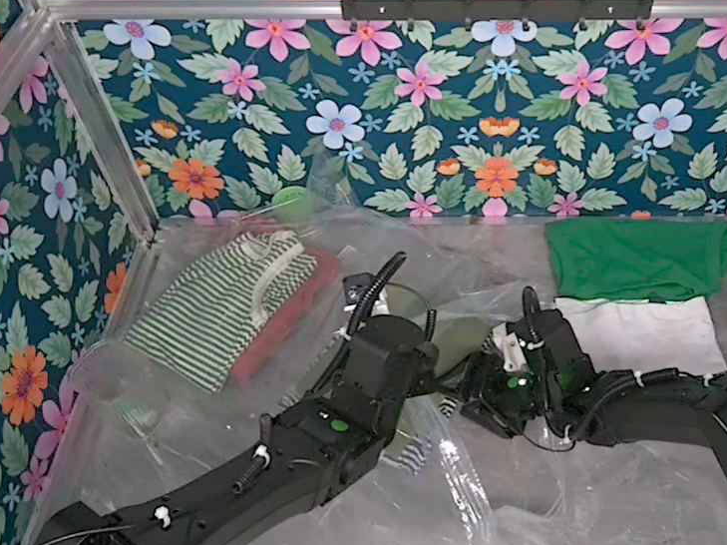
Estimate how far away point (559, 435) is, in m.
0.793
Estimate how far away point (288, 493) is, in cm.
56.5
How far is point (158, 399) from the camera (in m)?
0.997
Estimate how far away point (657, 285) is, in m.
1.121
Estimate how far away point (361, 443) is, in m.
0.641
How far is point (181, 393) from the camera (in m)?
1.005
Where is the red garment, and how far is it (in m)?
(244, 355), 1.013 m
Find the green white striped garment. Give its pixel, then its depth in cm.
(192, 324), 104.0 cm
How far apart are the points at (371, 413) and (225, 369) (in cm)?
41.3
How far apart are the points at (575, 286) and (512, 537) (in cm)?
38.7
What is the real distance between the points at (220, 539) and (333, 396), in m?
0.195
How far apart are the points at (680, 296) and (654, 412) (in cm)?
47.6
